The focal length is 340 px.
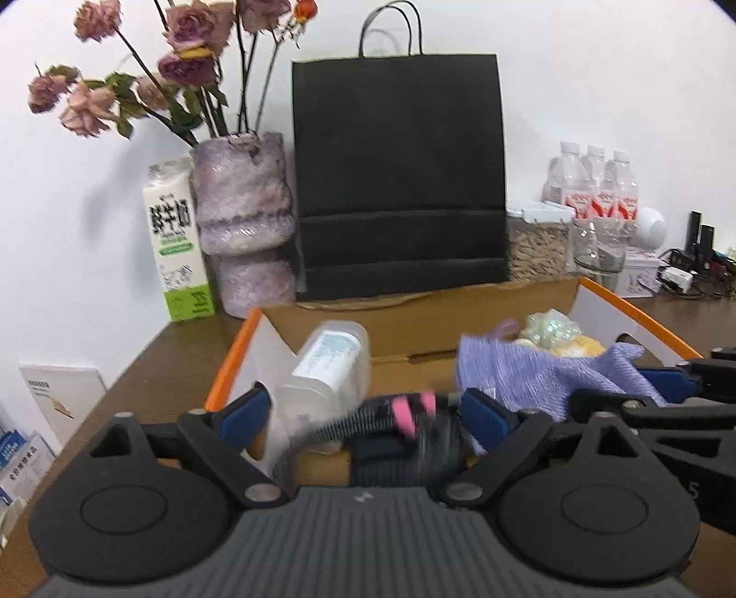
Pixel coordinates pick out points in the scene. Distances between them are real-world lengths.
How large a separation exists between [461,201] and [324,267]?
0.607ft

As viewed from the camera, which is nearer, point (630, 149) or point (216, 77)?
point (216, 77)

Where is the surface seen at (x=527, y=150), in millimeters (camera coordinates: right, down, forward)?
(259, -252, 462)

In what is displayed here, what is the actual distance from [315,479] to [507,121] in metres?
0.533

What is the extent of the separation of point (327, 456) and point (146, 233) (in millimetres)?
515

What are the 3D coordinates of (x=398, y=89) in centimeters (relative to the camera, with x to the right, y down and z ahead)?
(3.9, -25.5, 34.2)

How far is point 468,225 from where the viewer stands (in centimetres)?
39.9

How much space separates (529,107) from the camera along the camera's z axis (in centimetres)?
43.2

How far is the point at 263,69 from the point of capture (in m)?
0.406

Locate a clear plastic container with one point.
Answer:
(329, 364)

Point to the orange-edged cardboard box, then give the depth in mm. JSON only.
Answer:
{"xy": [232, 357], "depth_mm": 218}

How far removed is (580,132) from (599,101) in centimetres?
8.4

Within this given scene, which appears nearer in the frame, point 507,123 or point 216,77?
point 216,77

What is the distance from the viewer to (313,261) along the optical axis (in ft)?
1.367

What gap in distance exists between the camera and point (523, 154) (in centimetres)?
46.6

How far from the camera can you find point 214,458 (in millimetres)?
70

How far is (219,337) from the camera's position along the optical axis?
1.335 ft

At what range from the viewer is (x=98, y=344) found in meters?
0.597

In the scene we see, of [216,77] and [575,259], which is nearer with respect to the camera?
[216,77]
